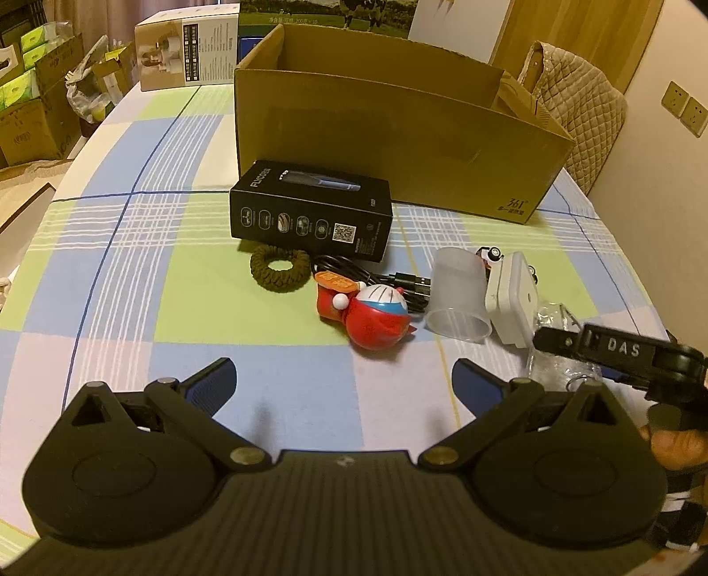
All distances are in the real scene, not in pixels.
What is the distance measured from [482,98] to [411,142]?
0.255 metres

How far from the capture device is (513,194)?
32.4cm

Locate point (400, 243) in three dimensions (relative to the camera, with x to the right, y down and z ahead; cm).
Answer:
(5.2, -3.7, 31.1)

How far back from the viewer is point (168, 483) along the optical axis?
47mm

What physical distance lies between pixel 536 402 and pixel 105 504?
0.345 ft

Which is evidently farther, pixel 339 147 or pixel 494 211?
pixel 494 211

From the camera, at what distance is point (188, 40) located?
38.1 cm

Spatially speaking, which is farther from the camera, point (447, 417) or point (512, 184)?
point (512, 184)

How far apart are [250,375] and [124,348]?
0.102 m

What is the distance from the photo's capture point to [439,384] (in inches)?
9.03

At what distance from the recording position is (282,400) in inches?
8.13

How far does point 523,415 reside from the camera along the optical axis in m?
0.073

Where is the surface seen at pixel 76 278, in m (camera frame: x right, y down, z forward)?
(-0.245, -0.003, 0.227)

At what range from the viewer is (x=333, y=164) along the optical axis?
0.988ft

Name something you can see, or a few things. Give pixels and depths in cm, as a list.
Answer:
- red toy (371,319): 21.1 cm
- open carton (398,133): 27.0 cm

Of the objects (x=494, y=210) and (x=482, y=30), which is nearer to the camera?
(x=494, y=210)

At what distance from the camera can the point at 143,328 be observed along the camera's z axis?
0.712 feet

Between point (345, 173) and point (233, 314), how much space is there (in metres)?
0.160
